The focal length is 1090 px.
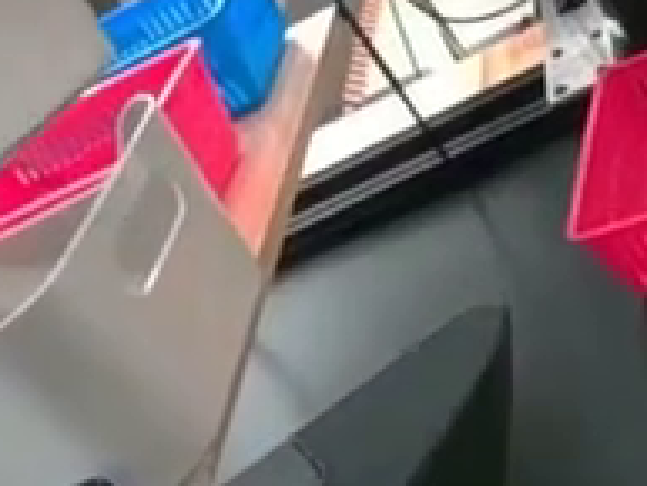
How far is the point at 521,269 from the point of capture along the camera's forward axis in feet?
2.00

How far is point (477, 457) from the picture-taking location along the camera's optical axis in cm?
8.8

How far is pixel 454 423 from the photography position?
0.264ft

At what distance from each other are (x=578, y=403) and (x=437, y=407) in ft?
1.45

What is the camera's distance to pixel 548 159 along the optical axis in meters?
0.68

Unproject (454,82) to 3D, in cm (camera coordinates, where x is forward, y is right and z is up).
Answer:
(79.9, 9.7, 11.9)

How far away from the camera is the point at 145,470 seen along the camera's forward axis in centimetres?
35.5

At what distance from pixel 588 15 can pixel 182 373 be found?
474mm

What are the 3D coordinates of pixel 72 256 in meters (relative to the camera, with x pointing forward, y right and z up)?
(0.336, -0.069, -0.003)

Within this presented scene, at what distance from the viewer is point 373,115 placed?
0.82 metres

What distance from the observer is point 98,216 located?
1.159 feet

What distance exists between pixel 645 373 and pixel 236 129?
0.25 m

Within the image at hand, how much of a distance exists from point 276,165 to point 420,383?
0.45m

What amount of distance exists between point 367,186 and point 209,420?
0.41 meters

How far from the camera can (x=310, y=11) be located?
0.68 m

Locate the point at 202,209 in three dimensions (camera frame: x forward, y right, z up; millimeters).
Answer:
(414, -41, 13)

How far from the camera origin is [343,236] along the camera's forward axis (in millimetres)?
760
